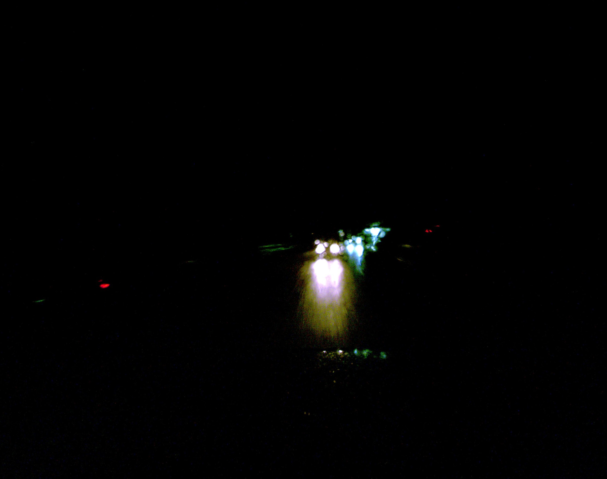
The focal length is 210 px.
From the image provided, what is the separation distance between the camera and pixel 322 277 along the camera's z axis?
886 cm

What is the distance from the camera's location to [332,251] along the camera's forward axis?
59.5 feet

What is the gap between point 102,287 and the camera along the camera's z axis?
5.86 meters

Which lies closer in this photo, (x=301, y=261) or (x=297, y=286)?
(x=297, y=286)

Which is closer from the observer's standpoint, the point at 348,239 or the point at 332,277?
the point at 332,277

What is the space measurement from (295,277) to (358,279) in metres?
2.67

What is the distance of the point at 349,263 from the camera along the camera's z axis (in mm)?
13237

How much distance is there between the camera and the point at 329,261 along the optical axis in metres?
14.9

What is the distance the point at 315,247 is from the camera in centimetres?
3392

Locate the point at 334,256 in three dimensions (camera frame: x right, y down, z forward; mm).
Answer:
(2518, 1258, 18018)

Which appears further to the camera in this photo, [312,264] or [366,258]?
[366,258]

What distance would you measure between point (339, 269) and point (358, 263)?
8.92ft

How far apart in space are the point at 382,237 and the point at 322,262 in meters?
35.7

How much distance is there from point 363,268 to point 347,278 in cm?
313

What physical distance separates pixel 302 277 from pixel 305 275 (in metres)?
0.52

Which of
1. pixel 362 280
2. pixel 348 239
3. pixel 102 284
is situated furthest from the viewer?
pixel 348 239

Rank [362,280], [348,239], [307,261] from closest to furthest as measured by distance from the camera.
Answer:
1. [362,280]
2. [307,261]
3. [348,239]

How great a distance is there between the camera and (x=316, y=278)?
8.69 meters

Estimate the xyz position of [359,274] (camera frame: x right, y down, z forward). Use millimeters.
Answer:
(2404, 1455, 9383)

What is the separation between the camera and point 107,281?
19.5 feet

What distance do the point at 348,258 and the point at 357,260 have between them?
1.55 metres

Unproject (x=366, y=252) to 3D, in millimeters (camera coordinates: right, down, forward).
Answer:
(5935, 1064, 20516)

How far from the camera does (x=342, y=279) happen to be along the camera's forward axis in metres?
8.46
